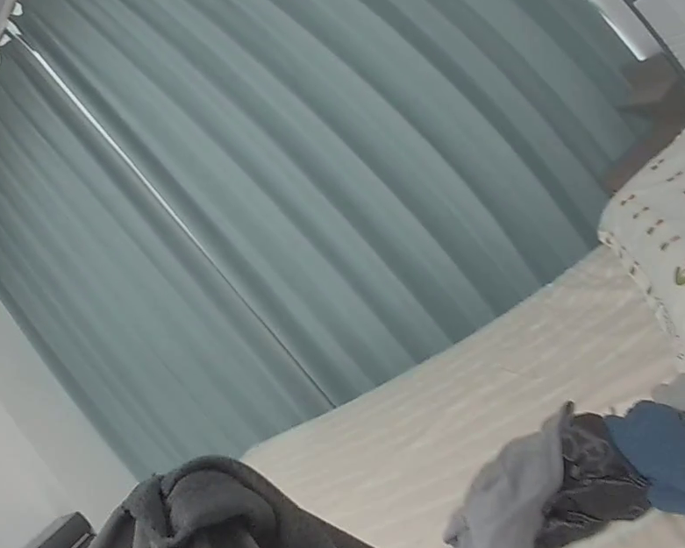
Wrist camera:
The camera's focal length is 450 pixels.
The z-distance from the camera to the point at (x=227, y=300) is 6.6ft.
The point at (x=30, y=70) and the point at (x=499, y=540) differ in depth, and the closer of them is the point at (x=499, y=540).
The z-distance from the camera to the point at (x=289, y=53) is 5.2ft.
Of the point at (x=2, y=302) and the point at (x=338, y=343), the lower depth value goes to the point at (x=338, y=343).
